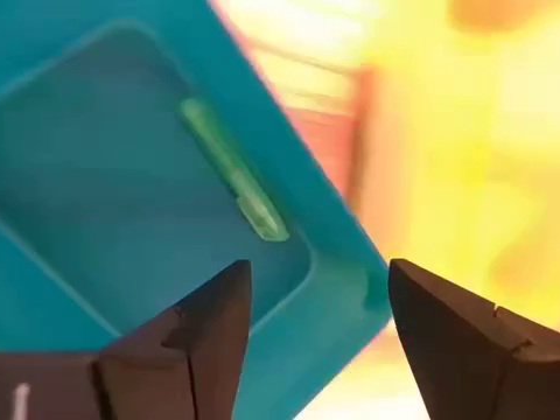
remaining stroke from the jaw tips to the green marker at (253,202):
9.6 centimeters
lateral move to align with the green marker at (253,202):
left 2.9 centimeters
